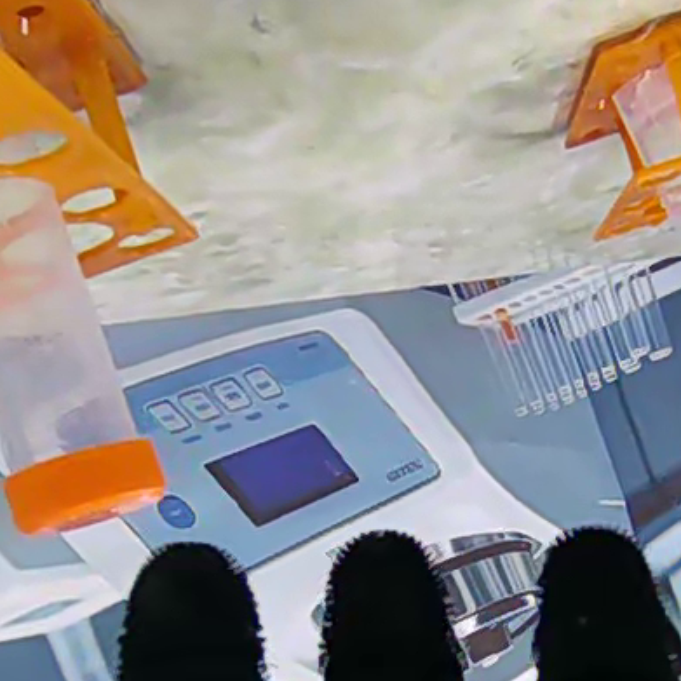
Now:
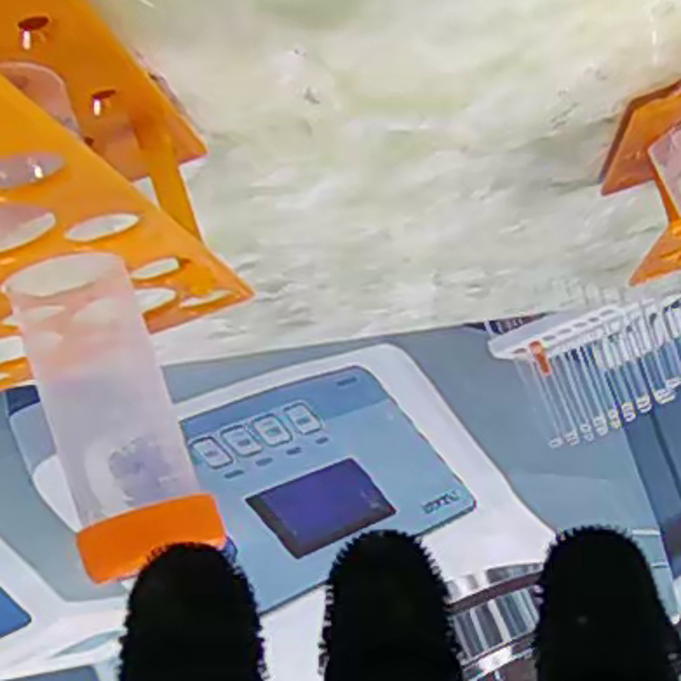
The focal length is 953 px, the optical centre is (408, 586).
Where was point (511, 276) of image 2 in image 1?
[473, 235]
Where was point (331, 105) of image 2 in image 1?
[280, 36]
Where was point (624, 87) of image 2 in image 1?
[587, 29]
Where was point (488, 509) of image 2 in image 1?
[453, 478]
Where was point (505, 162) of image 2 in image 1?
[466, 109]
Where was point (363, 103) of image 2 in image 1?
[314, 36]
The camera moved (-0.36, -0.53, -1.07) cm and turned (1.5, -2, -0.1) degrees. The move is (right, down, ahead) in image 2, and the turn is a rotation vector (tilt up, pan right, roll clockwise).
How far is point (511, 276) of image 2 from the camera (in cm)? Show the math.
Match in image 1: (473, 235)
Lens distortion: small
Corrected for the turn = (473, 235) rotated by (-1.5, 2, 0.1) degrees = (506, 262)
Shift in y = 262 − 276 = -14 px
Pixels from centre = 262 − 586 = -324 px
Depth = (focal length × move down − pixels from centre × move ahead) ÷ shift = (953 × (-0.53) − (-324) × (-1.07)) ÷ (-14) = (-505.09 − 346.68) ÷ (-14) = -851.77 ÷ (-14) = 60.8 cm
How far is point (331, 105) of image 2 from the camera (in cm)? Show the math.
Match in image 1: (280, 36)
Lens distortion: small
Corrected for the turn = (280, 36) rotated by (-1.5, 2, 0.1) degrees = (316, 71)
Shift in y = 71 − 105 = -34 px
Pixels from centre = 71 − 586 = -515 px
Depth = (focal length × move down − pixels from centre × move ahead) ÷ shift = (953 × (-0.53) − (-515) × (-1.07)) ÷ (-34) = (-505.09 − 551.05) ÷ (-34) = -1056.14 ÷ (-34) = 31.1 cm
